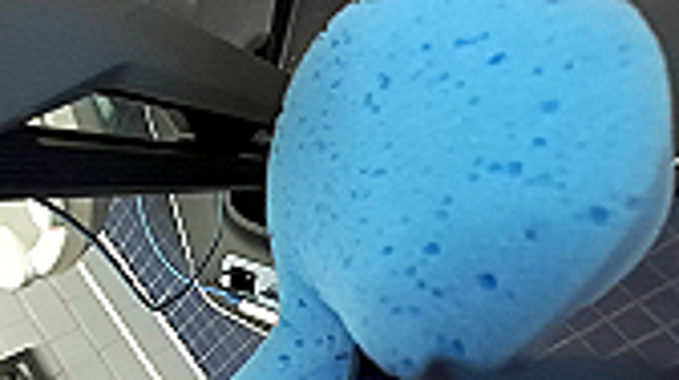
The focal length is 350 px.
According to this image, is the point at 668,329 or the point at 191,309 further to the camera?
the point at 191,309

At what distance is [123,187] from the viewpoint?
0.482 ft

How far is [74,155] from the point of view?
0.129m

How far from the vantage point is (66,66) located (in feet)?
0.361

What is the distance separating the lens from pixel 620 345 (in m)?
0.505

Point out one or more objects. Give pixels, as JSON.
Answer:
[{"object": "sponge", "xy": [454, 183]}]

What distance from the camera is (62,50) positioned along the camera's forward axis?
4.30 inches

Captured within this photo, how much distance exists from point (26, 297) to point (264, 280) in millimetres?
798

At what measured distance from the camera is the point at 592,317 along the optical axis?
1.686 ft

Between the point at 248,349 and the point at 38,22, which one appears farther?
the point at 248,349

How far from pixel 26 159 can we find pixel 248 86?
0.095 metres

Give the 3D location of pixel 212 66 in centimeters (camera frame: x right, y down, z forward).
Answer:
(-5.2, -5.6, 15.7)

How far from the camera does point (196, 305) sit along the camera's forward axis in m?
0.937

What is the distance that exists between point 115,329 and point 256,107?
3.240 feet

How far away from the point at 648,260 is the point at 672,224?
56 mm

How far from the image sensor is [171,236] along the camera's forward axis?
921 mm

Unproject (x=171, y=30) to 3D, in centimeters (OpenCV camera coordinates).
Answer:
(-6.3, -6.6, 14.1)
